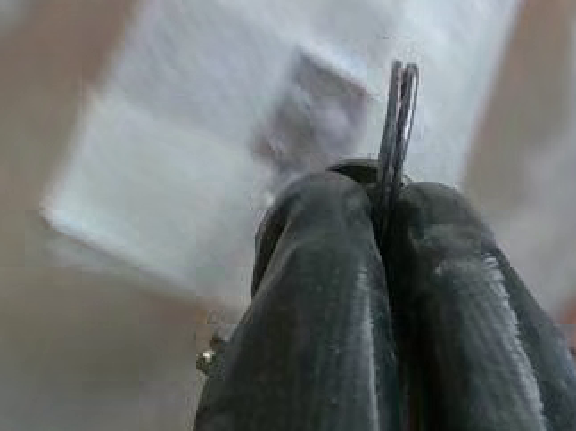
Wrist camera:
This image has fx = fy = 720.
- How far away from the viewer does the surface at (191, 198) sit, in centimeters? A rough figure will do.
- approx. 15 centimeters
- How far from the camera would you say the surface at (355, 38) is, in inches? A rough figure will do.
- approx. 6 inches
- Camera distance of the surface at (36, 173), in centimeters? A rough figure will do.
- approx. 13 centimeters
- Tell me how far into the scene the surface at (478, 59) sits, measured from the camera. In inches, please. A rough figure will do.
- approx. 7 inches
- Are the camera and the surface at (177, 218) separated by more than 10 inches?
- no
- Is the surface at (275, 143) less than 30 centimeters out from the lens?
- yes
